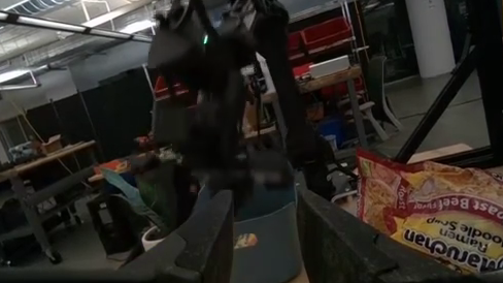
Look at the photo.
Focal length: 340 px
The distance from the fingertips to the packet is 27.8 cm.
